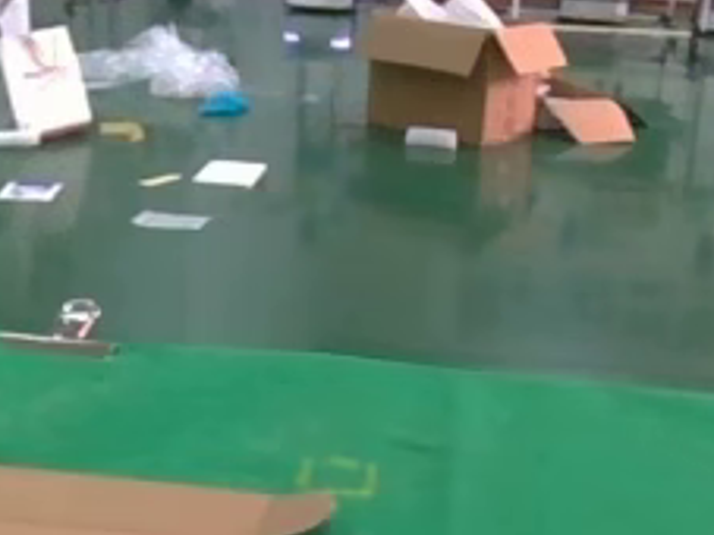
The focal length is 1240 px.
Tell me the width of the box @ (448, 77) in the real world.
Looks like 0.344 m.

